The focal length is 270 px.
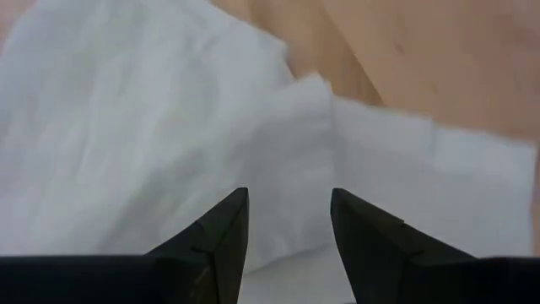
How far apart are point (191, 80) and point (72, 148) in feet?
0.325

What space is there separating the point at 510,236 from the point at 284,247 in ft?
0.353

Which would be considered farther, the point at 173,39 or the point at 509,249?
the point at 173,39

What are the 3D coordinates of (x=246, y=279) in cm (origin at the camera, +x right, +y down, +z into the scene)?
(-1.3, 6.6, 14.5)

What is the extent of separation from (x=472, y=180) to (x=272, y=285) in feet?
0.377

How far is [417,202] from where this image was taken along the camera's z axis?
0.456 feet

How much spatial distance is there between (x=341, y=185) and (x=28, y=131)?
0.233m

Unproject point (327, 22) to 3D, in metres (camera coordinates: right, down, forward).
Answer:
(0.039, -0.092, 0.188)

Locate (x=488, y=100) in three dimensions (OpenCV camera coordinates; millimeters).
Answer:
(120, -30, 150)

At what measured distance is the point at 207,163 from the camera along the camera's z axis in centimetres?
16.7

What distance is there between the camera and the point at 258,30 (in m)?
0.198

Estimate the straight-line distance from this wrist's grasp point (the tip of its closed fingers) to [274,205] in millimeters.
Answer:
46

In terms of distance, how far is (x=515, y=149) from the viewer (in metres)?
0.138

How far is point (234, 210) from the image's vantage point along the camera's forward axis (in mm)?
82

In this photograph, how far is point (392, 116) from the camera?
158 mm

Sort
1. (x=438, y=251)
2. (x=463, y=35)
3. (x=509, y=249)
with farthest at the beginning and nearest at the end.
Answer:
(x=463, y=35) → (x=509, y=249) → (x=438, y=251)

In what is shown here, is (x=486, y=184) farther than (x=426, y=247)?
Yes

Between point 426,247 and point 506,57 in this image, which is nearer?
point 426,247

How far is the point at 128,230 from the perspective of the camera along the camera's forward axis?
0.165 meters

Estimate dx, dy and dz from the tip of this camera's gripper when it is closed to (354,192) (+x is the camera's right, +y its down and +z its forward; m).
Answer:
(0.035, 0.002, 0.039)

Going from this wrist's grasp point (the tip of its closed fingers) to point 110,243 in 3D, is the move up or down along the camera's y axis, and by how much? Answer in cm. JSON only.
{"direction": "down", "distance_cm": 3.5}

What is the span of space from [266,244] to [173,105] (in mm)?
110

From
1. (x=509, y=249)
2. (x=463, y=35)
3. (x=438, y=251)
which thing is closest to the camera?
(x=438, y=251)

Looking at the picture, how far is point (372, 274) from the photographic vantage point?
0.074 m

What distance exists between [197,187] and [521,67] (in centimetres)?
19.9

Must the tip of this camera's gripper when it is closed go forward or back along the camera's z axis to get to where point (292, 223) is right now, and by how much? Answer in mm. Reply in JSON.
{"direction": "forward", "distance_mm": 40}

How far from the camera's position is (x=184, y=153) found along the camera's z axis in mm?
169
